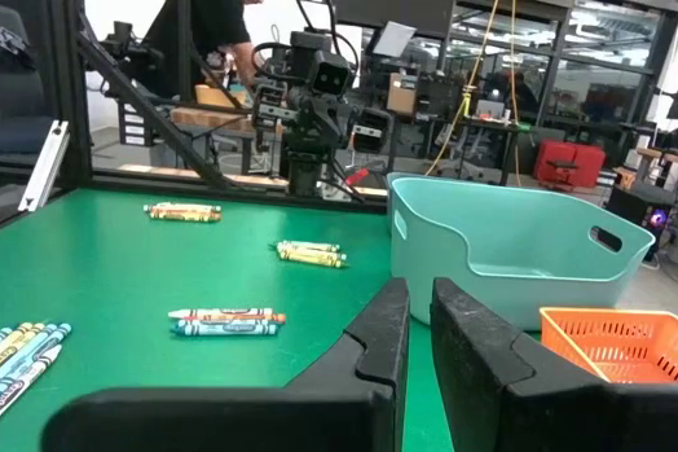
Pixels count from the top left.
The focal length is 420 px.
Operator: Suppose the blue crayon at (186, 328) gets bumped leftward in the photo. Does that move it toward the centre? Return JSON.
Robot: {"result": "no"}
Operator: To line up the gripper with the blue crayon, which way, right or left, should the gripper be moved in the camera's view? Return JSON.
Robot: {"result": "left"}
